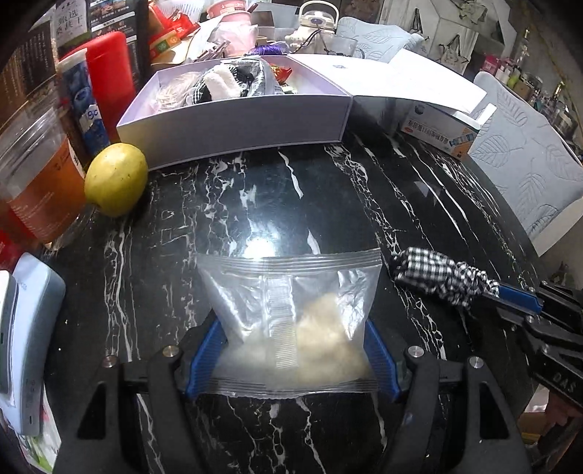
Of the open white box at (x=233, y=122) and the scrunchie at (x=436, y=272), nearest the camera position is the scrunchie.
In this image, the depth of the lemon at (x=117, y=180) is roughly 4.8 inches.
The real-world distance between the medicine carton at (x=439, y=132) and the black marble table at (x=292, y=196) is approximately 10.3 inches.
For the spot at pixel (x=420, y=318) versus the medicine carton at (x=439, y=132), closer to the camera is the spot at pixel (x=420, y=318).
